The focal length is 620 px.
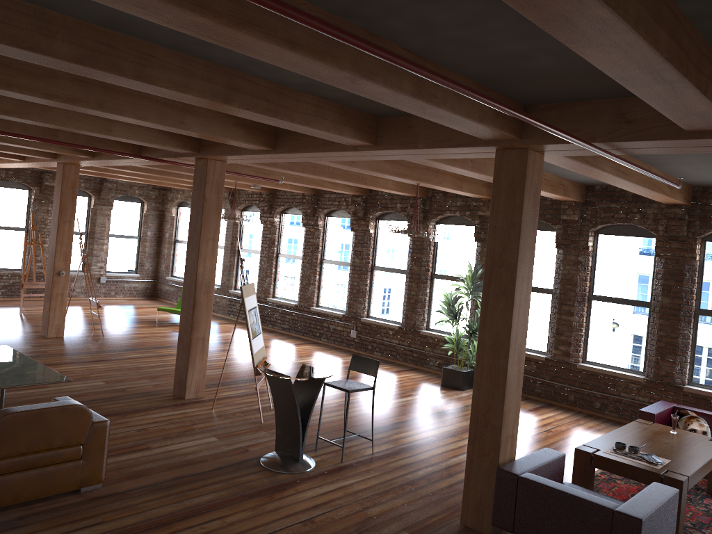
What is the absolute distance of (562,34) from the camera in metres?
2.44

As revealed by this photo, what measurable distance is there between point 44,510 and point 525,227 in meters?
4.26

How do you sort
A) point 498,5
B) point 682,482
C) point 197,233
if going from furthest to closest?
point 197,233 > point 682,482 > point 498,5

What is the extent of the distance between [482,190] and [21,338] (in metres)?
8.15

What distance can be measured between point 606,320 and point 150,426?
21.5 ft

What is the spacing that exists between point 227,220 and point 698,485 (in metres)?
8.31

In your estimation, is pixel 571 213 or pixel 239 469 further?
pixel 571 213

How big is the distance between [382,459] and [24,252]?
33.7ft

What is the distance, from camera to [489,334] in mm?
4970

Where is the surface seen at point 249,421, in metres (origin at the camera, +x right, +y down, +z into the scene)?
(-1.25, 2.14, 7.22)

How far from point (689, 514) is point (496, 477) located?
2297 millimetres

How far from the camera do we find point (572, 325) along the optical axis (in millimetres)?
9381

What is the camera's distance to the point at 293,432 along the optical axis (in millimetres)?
5916

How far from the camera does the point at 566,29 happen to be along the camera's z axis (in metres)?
2.38

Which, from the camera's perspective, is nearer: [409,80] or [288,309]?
[409,80]

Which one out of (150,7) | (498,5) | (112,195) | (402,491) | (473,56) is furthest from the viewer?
(112,195)

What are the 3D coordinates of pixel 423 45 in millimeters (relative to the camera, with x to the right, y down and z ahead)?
(391, -1114, 3557)

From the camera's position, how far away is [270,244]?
14324mm

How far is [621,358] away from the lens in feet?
29.6

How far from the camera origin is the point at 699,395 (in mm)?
8169

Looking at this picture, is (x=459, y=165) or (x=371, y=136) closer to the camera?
(x=371, y=136)

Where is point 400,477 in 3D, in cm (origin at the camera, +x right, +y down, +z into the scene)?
(43, 230, 592)

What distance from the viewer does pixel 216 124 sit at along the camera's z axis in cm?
616
